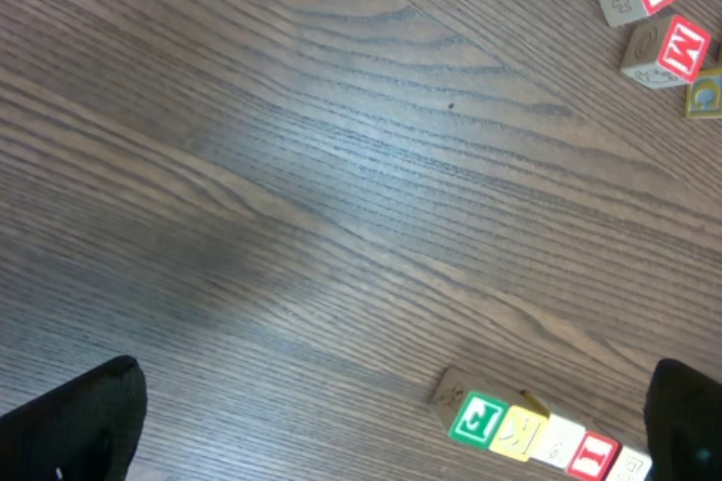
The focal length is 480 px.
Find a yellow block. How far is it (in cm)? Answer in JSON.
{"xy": [521, 431], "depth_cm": 28.1}
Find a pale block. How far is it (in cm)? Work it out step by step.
Position in the image: (665, 54)
Edges: (632, 35), (700, 69)
Apparent span = √((700 - 632)² + (69 - 35)²) = 76 px
Actual span ≈ 4.3 cm
Depth = focal length × actual span / apparent span = 480 × 4.3 / 76 = 27.2 cm
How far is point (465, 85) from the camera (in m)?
0.273
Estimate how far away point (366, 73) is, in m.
0.255
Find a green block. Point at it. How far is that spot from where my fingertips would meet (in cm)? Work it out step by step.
Where the fingertips would meet: pixel (385, 386), depth ≈ 9.5 cm
Green block: pixel (481, 415), depth ≈ 27.2 cm
Forward = object depth - fingertip depth = 27.2 - 9.5 = 17.7 cm
Right of the fingertips ≈ 5.3 cm
Down from the fingertips ≈ 7.9 cm
Straight-line distance = √(forward² + right² + down²) = √(17.7² + 5.3² + 7.9²) = 20.1 cm
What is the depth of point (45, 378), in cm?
23.1
